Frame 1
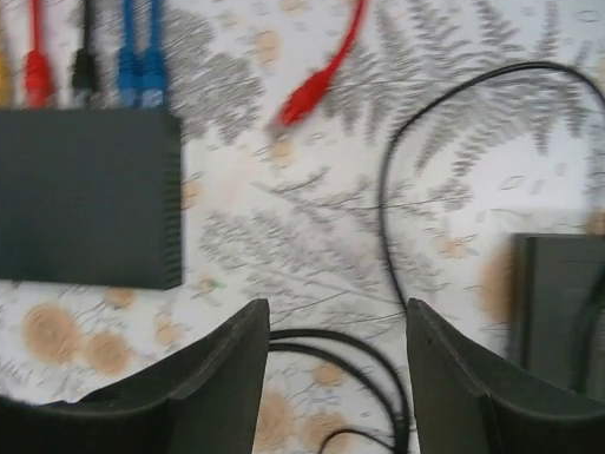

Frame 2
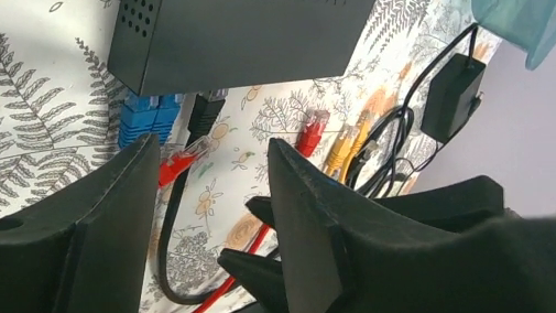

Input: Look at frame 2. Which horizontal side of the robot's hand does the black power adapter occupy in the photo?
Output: right
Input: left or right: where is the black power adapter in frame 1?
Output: right
